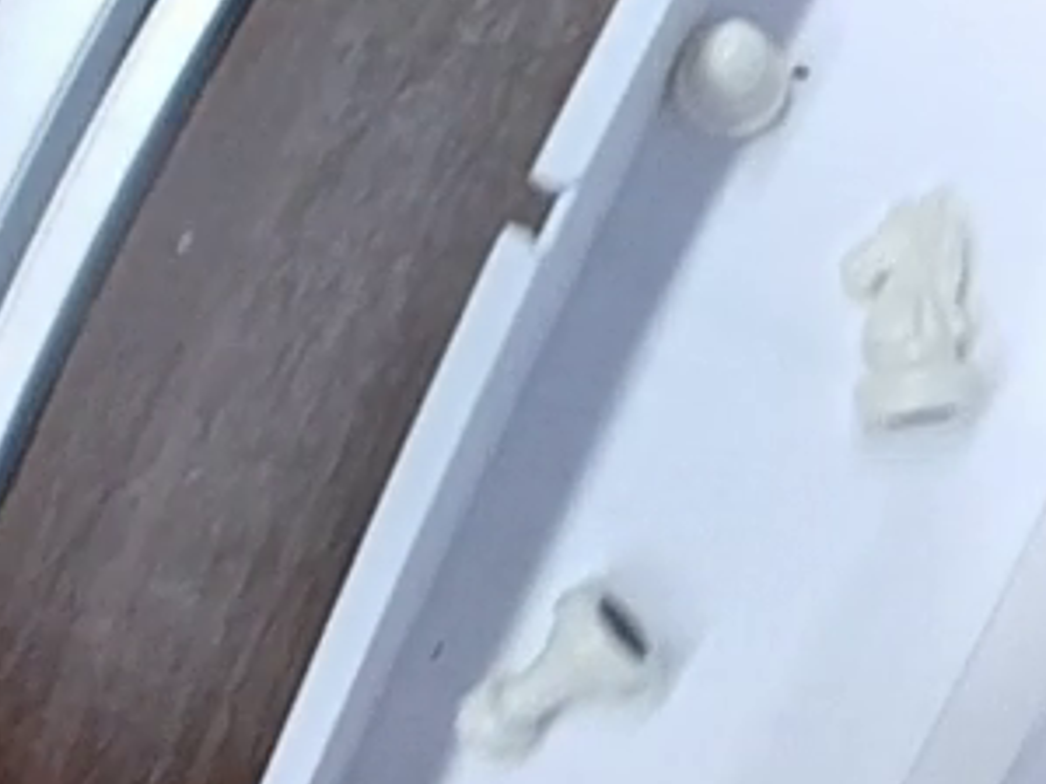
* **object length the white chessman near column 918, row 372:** 3 cm
